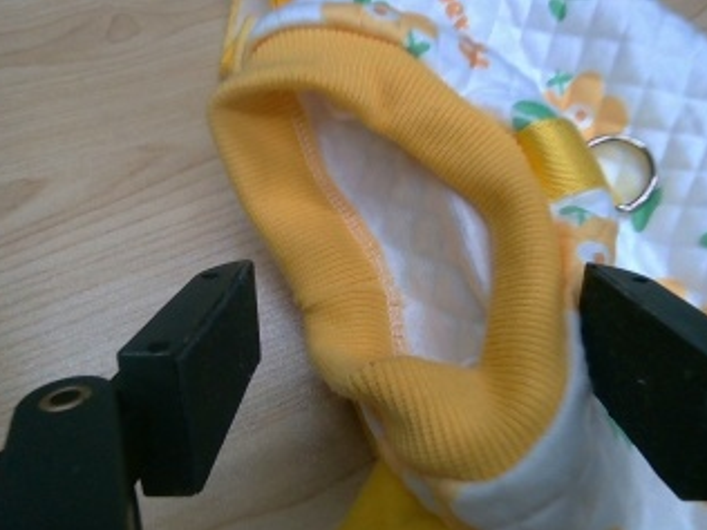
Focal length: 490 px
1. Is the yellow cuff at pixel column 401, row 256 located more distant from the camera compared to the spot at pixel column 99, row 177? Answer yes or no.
no
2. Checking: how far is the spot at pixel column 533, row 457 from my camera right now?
about 7.9 centimetres
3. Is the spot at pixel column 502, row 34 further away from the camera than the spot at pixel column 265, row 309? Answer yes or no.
yes
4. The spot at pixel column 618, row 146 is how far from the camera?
about 15.6 centimetres
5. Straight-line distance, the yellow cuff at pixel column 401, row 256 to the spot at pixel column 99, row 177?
about 9.6 centimetres
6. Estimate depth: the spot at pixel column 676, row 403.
about 6.6 centimetres
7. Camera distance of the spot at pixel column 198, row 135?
about 15.8 centimetres
